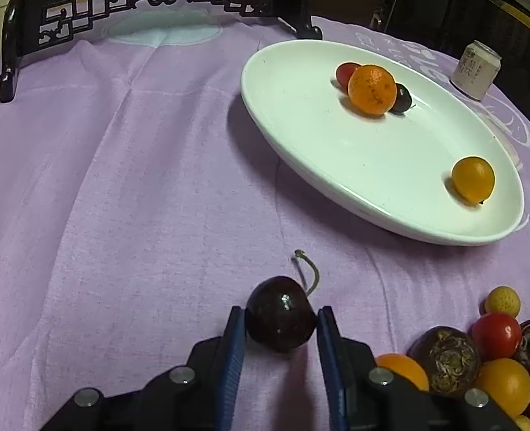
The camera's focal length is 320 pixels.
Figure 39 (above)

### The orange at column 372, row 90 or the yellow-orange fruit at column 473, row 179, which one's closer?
yellow-orange fruit

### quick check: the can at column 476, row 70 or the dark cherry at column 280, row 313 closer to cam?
dark cherry

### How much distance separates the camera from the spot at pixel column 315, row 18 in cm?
48.0

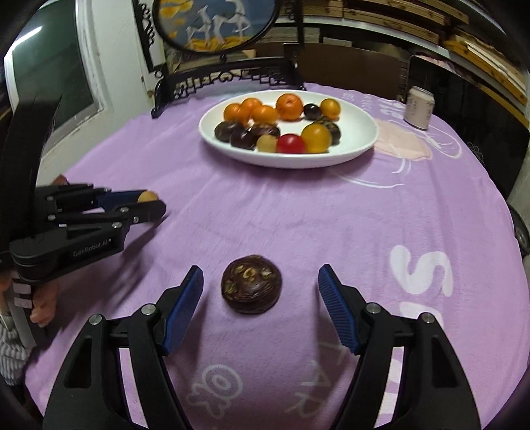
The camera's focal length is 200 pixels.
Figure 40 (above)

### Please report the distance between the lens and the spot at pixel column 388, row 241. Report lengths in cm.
15.2

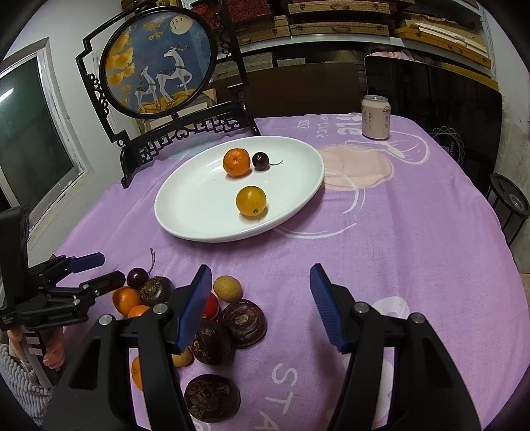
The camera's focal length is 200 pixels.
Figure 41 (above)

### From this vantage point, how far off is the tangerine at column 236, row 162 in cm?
30.9

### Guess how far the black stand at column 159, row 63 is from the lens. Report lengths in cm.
33.7

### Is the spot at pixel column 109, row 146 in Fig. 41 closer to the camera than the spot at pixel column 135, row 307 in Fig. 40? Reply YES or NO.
NO

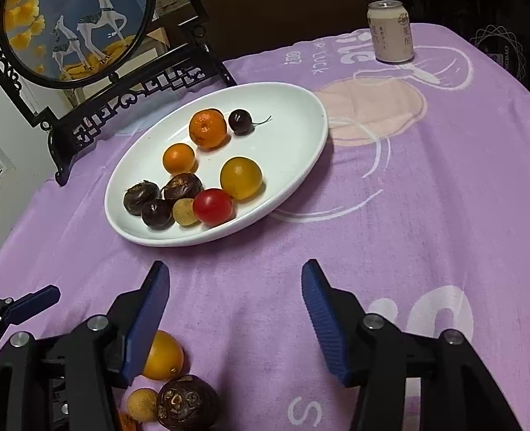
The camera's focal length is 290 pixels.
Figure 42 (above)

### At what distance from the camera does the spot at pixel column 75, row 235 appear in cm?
32.1

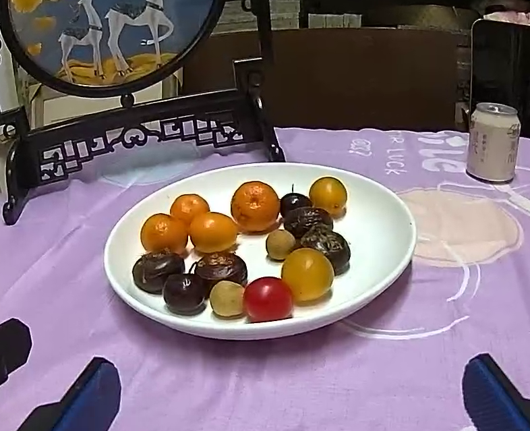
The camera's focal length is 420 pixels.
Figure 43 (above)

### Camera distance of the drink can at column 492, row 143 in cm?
43.7

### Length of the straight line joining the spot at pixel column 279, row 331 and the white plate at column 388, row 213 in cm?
17.0

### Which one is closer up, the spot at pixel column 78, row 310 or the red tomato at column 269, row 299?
red tomato at column 269, row 299

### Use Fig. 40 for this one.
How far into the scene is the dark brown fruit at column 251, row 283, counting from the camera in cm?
11.9

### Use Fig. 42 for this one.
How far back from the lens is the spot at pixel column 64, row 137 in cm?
46.8

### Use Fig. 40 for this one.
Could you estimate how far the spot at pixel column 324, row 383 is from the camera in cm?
8.9

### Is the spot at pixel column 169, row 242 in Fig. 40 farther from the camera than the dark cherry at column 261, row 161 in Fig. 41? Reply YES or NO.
NO

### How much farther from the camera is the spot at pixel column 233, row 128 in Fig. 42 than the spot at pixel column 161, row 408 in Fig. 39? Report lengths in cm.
26.0

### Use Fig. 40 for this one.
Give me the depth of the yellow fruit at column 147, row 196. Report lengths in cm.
17.1

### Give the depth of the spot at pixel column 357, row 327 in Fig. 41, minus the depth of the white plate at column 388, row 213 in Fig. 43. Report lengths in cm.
-28.9

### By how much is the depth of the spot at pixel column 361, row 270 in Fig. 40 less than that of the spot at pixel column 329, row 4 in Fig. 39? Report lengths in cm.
76.6

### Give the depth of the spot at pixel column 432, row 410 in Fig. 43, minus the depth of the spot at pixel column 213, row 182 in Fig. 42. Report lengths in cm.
-9.2

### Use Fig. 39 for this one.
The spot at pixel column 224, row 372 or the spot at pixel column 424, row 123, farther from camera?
spot at pixel column 424, row 123

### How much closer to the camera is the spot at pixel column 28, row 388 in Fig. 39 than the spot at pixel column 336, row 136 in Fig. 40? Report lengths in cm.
13.6

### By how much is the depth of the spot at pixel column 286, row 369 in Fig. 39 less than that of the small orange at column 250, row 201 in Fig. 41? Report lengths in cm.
10.3

